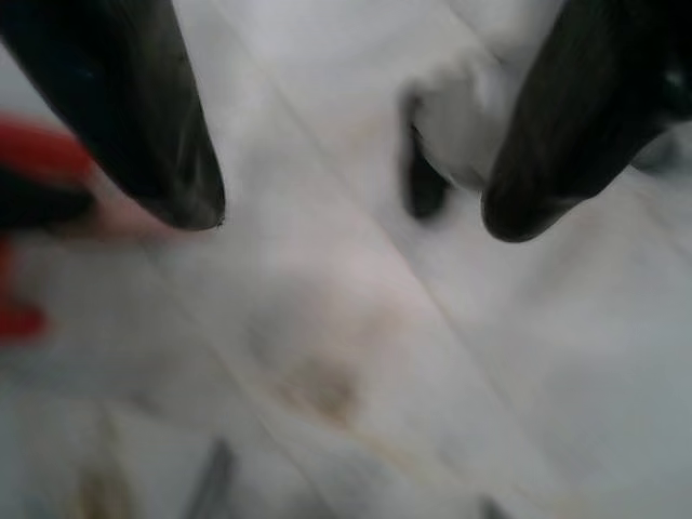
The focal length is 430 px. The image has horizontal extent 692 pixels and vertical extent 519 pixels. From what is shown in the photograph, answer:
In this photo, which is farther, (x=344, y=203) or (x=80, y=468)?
(x=80, y=468)

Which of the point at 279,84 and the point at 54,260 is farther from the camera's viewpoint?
the point at 54,260

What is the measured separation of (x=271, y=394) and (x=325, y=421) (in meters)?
0.092

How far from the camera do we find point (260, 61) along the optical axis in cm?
63.3

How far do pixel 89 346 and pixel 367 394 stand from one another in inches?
23.38

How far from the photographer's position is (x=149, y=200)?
0.077 meters

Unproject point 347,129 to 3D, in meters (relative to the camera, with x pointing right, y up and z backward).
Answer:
(0.003, 0.192, -0.623)

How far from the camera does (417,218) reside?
2.030 ft

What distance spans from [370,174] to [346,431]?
37.0cm

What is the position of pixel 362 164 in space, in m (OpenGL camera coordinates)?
(0.025, 0.140, -0.622)

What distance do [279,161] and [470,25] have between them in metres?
0.331

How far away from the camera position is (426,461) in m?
0.608

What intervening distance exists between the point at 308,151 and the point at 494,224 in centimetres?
55.7

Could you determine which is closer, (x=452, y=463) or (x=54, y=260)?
(x=452, y=463)

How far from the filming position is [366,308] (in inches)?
24.42

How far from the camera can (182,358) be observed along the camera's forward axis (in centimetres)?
77.3

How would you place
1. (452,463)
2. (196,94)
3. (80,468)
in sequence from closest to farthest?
(196,94)
(452,463)
(80,468)

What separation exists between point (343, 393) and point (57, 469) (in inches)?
25.92

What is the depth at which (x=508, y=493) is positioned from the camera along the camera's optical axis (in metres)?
0.602

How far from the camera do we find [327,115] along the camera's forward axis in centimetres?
62.6

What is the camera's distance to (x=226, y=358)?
705 millimetres

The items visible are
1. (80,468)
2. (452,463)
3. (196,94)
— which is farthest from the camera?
(80,468)

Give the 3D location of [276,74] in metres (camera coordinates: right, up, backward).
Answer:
(-0.101, 0.275, -0.631)
